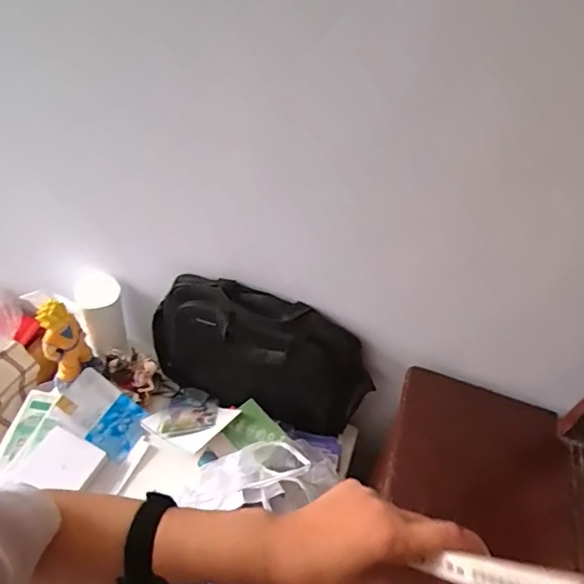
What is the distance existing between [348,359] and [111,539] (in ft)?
2.042

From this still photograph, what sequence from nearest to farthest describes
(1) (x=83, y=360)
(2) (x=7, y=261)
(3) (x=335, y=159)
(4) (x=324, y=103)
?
(4) (x=324, y=103), (3) (x=335, y=159), (1) (x=83, y=360), (2) (x=7, y=261)

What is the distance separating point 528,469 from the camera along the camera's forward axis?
2.888 ft

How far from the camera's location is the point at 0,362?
1.107 metres

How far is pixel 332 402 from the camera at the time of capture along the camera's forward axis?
1041 mm

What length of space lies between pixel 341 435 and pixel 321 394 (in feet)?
0.302

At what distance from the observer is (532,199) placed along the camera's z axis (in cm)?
82.7

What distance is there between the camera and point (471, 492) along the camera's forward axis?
0.909 meters

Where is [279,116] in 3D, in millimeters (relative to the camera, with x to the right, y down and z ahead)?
(-21, -296, 852)

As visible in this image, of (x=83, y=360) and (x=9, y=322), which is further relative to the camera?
(x=9, y=322)

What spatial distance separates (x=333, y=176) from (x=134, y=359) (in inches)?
21.92

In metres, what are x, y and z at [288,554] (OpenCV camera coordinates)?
(-0.003, 0.185, 0.367)

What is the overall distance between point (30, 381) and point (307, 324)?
28.19 inches

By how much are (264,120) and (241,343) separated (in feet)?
1.296

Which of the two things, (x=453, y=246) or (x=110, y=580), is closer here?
(x=110, y=580)

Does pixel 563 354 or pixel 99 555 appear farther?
pixel 563 354

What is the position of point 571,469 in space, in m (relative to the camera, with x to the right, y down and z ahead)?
(0.428, 0.272, 0.816)

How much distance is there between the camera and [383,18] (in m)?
0.662

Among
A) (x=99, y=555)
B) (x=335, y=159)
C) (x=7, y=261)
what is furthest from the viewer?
(x=7, y=261)

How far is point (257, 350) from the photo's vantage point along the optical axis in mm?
931

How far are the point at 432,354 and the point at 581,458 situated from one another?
0.931 feet

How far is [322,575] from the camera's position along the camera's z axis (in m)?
0.362

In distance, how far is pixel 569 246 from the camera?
2.736 feet
